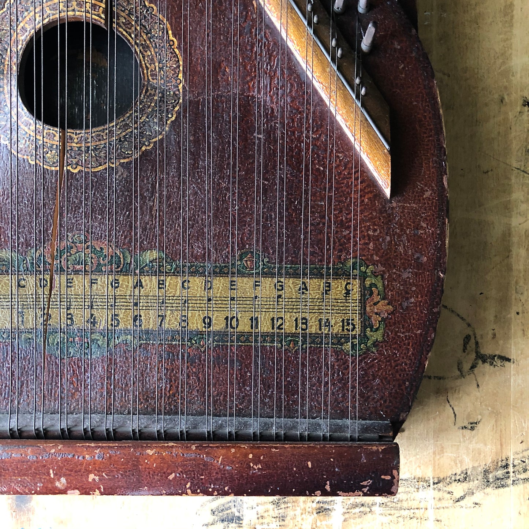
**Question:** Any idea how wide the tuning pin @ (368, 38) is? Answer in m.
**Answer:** It measures about 0.005 m.

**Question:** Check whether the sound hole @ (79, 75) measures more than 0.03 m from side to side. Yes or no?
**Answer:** Yes.

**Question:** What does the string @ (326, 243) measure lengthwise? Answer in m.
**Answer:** 0.200 m.

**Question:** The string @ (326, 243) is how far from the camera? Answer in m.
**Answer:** I'd estimate 0.371 m.

